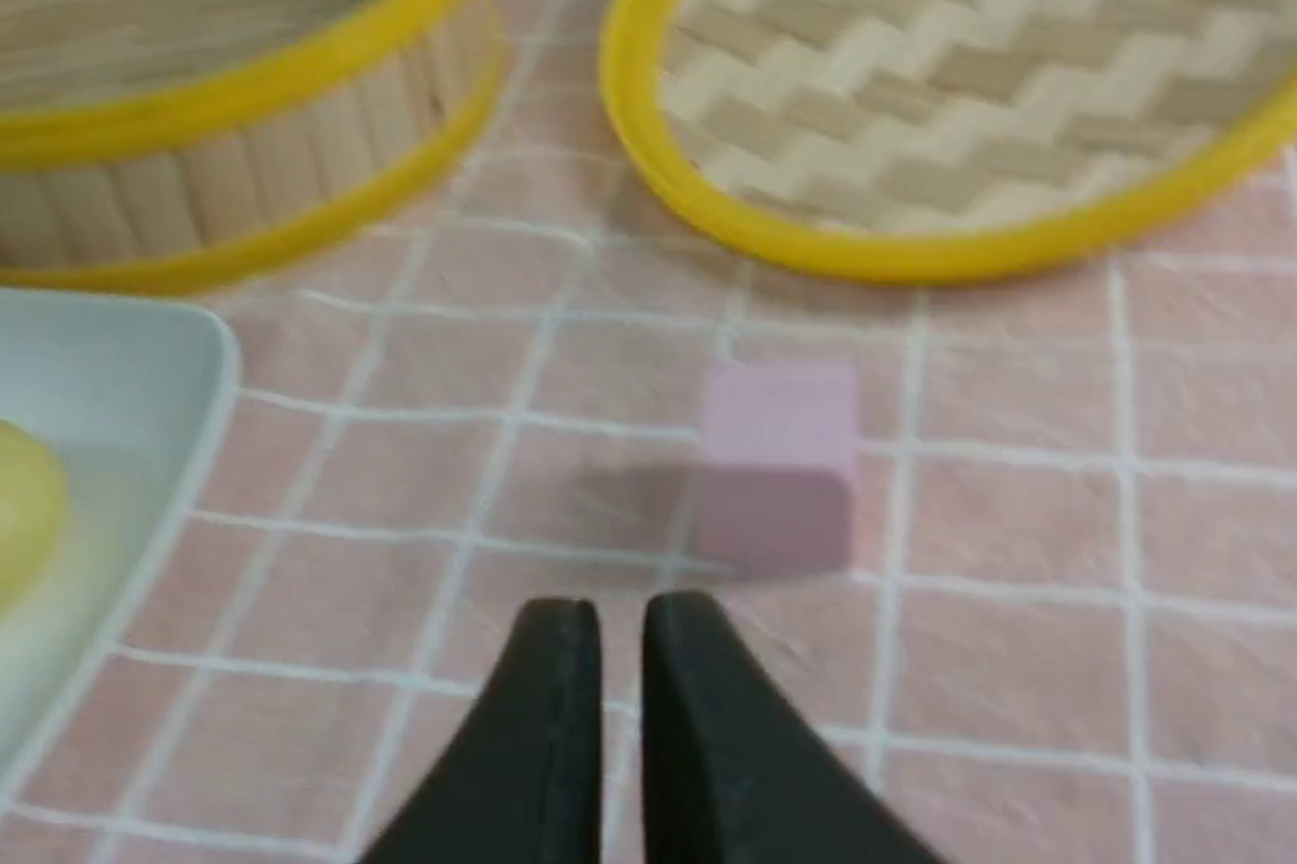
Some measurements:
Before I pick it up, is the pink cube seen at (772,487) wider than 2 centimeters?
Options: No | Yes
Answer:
Yes
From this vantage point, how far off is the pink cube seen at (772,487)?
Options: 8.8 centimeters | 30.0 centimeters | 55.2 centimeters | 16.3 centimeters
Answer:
30.0 centimeters
